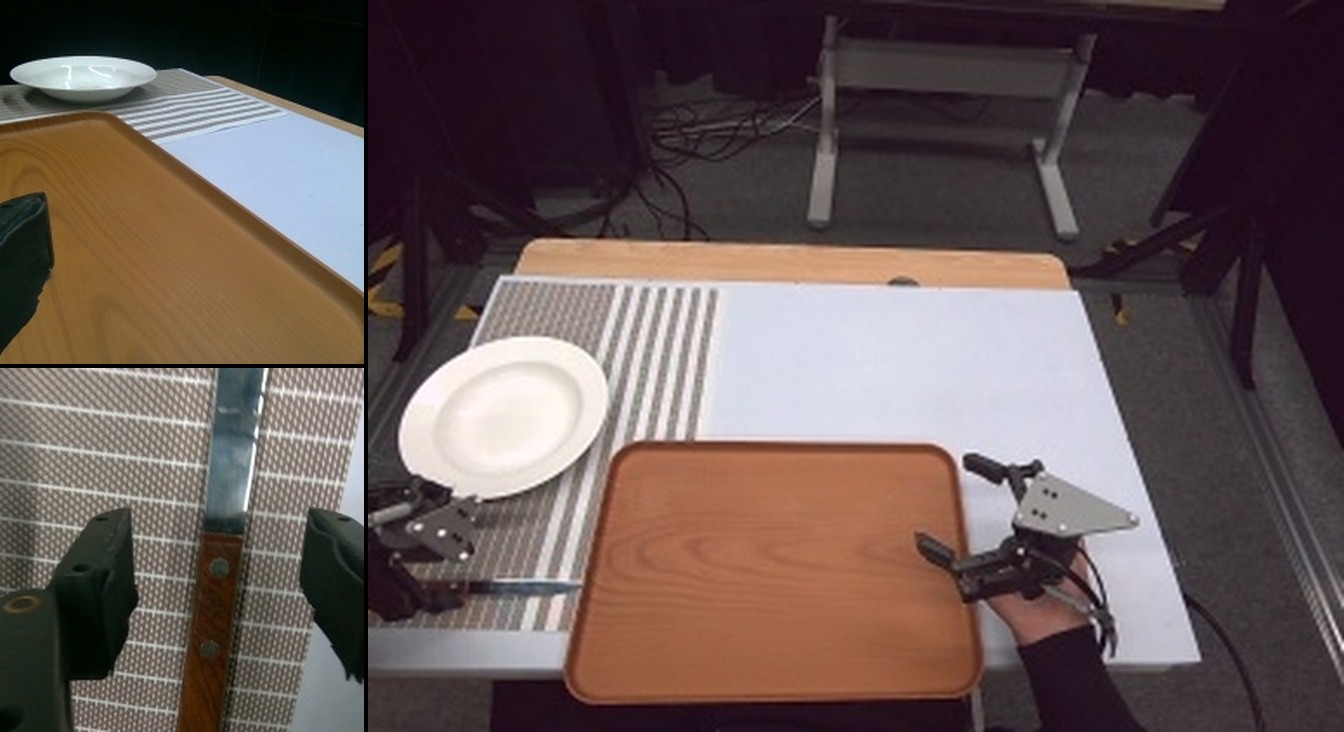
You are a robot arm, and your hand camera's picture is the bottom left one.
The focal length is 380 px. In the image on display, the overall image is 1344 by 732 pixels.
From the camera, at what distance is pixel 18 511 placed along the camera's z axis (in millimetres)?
125

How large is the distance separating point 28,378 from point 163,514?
0.193 feet

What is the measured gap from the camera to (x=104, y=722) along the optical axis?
0.460 feet

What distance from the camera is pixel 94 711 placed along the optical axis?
0.457 ft

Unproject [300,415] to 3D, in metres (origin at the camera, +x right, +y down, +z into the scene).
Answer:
(0.036, -0.041, 0.113)

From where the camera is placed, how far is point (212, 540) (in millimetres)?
118

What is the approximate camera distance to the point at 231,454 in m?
0.115

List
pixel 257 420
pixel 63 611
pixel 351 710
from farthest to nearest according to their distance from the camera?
1. pixel 351 710
2. pixel 257 420
3. pixel 63 611

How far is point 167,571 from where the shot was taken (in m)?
0.126

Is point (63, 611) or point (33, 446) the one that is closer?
point (63, 611)

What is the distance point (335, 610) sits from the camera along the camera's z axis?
83 millimetres

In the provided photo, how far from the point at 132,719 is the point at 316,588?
8.8cm

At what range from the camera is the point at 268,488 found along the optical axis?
11.8cm

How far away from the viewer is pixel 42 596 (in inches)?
2.92

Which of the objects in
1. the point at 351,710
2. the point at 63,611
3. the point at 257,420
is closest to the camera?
the point at 63,611

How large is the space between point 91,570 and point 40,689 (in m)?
0.026

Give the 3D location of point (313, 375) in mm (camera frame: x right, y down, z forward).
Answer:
(39, -52, 111)

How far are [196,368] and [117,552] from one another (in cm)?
6.6

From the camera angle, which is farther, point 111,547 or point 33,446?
point 33,446

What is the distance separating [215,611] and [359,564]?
0.180 ft

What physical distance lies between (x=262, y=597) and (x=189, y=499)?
4.1 cm

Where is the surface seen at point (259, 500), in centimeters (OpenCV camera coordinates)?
(2.5, -1.6, 12.0)

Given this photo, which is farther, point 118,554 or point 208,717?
point 208,717
